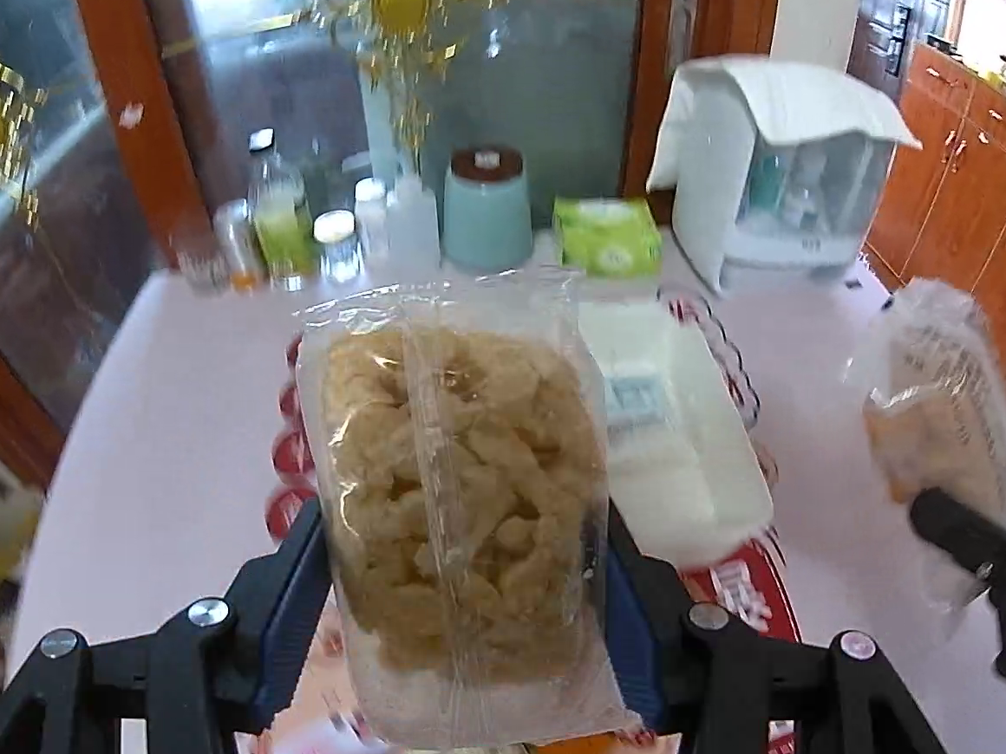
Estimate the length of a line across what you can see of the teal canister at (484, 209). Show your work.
True size ≈ 10.0 cm
Endpoints: (444, 212), (529, 206)
Size in the image = √((529 - 444)² + (212 - 206)²) = 85 px
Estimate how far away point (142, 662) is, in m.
0.064
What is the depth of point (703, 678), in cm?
6.3
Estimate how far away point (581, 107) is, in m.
0.616
